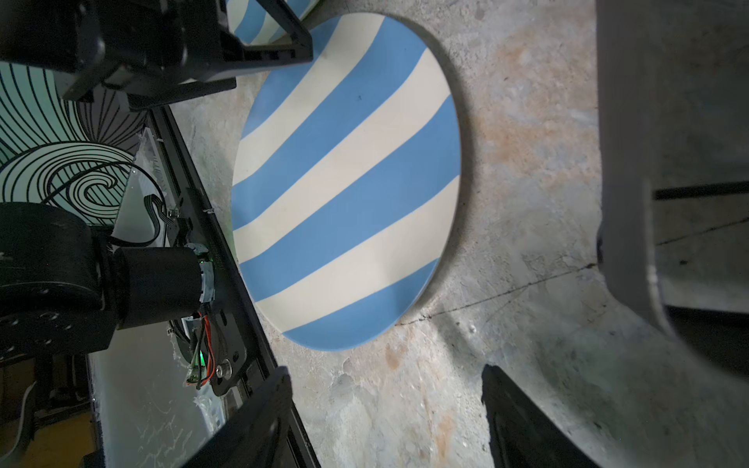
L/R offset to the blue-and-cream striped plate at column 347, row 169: Left by 0.9in.
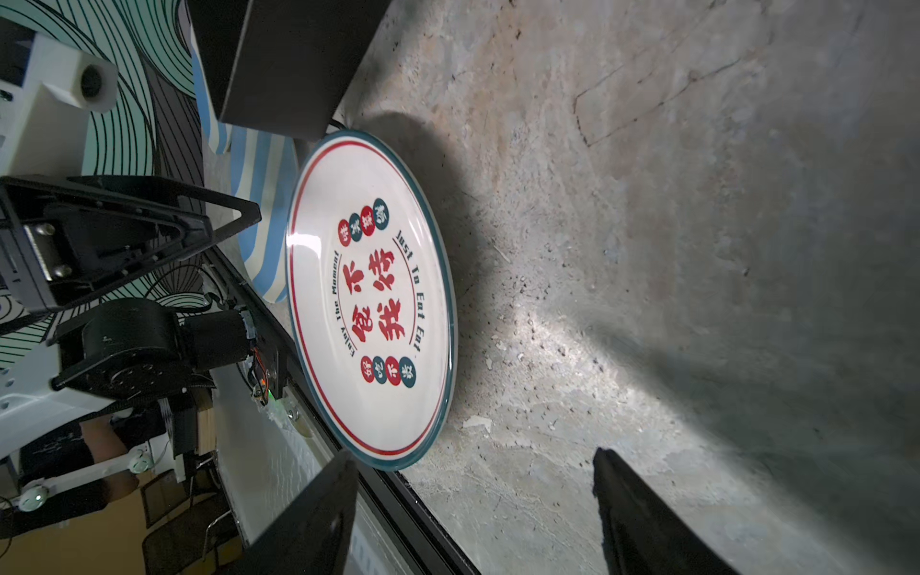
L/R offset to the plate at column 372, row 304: Left by 2.7in.
